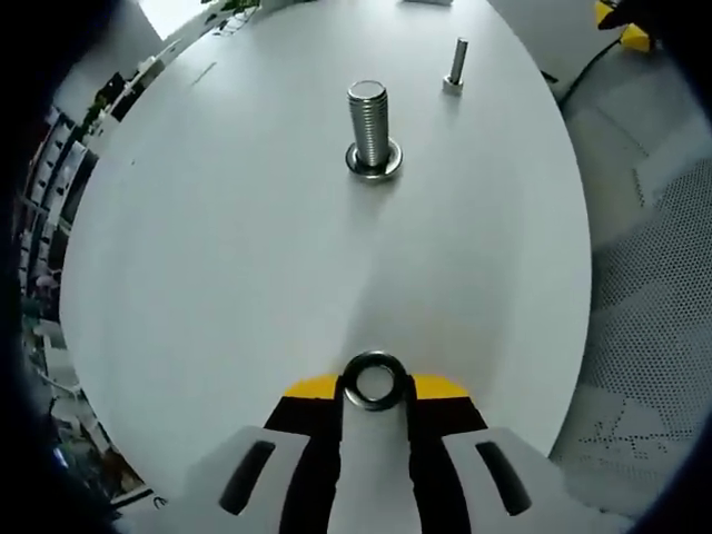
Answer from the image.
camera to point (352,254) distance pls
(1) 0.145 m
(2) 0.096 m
(1) 0.145 m

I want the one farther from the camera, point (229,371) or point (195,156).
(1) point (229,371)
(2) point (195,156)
(2) point (195,156)

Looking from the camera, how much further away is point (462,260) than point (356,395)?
0.020 m.

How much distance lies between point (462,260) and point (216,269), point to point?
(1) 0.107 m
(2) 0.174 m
(2) 0.174 m

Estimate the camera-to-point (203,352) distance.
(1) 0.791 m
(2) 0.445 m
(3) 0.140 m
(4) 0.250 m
(3) 0.140 m

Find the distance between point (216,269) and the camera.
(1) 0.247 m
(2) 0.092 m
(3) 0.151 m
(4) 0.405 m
(3) 0.151 m

